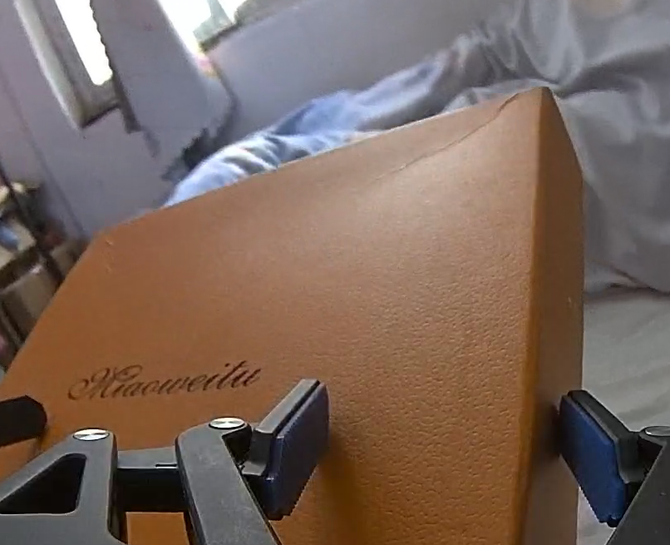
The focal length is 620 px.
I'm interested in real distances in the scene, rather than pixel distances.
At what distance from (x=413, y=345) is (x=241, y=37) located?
1.188 meters

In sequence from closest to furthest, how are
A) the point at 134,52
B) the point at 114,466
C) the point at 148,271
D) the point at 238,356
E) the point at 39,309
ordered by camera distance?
the point at 114,466 < the point at 238,356 < the point at 148,271 < the point at 134,52 < the point at 39,309

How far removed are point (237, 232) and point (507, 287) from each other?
109 millimetres

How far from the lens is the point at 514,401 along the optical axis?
0.380ft

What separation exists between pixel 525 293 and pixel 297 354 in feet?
0.196

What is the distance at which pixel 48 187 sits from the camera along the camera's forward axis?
60.22 inches

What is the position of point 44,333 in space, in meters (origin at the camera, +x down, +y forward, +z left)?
(0.027, 0.258, 0.131)

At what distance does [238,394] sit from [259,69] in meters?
1.155

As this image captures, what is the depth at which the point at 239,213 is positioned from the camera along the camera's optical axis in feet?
0.731

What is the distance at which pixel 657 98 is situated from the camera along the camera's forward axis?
0.625 meters

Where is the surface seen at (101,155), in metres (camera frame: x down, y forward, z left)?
(-0.276, 1.435, 0.576)

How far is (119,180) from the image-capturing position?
144.7cm

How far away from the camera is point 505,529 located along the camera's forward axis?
10.0cm

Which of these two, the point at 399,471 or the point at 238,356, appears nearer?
the point at 399,471

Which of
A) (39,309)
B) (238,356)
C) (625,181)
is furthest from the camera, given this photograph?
(39,309)

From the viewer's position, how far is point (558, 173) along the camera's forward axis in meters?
0.168

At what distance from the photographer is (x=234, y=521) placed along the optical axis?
0.240 ft

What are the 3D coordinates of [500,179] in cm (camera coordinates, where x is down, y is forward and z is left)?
(-2.5, 16.1, -4.4)

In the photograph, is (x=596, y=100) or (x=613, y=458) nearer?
(x=613, y=458)

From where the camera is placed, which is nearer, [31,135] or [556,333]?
[556,333]

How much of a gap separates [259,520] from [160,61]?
1230mm

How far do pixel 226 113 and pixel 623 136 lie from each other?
0.825m

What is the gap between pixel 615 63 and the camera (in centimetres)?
67.2
